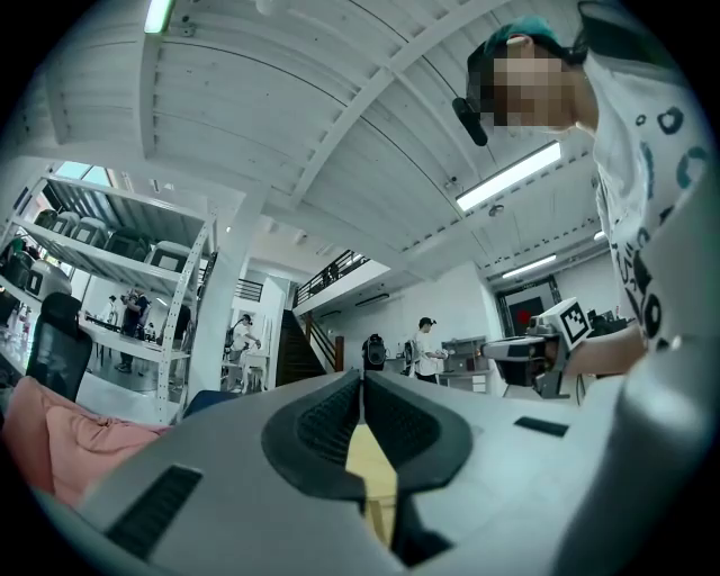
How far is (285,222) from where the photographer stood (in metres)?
1.923

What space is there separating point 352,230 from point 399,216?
696mm

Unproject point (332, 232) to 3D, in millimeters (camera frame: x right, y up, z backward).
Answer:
(-351, 719, -2170)

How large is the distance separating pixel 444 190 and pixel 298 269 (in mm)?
7201

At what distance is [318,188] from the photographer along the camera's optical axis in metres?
1.808

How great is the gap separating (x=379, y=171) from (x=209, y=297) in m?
1.972

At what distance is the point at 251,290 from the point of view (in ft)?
20.699

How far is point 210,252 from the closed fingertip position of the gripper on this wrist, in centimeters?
171.2

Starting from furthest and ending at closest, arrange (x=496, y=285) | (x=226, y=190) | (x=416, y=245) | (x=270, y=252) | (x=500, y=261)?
(x=270, y=252) > (x=496, y=285) > (x=500, y=261) > (x=416, y=245) > (x=226, y=190)

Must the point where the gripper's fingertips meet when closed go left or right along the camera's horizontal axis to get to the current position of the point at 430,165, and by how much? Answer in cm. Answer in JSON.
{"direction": "right", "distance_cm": 74.3}

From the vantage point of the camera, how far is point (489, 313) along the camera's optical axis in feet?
9.484

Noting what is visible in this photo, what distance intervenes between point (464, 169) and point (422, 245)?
136.1 centimetres

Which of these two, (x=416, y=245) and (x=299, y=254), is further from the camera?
(x=299, y=254)

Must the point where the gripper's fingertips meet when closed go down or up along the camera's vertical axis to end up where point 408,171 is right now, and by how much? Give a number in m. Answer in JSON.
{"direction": "up", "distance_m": 1.292}

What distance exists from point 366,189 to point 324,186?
48.4cm

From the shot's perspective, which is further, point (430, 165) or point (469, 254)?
point (469, 254)

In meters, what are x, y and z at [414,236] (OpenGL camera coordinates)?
(0.894, 0.809, -2.618)

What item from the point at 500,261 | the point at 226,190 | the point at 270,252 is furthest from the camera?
the point at 270,252

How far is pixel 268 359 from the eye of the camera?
299.0 cm

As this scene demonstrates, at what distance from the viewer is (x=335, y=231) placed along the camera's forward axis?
220.4 cm

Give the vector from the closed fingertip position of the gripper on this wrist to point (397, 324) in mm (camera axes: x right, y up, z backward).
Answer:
(960, -896, -4054)

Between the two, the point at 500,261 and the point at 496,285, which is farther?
the point at 496,285

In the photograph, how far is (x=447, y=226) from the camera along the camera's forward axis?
2360 mm

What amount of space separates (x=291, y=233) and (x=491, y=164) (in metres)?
7.701

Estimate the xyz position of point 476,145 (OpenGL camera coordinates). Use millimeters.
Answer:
(1162, 1402, -1198)

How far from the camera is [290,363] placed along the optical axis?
12.341ft

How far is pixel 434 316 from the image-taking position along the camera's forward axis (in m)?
3.473
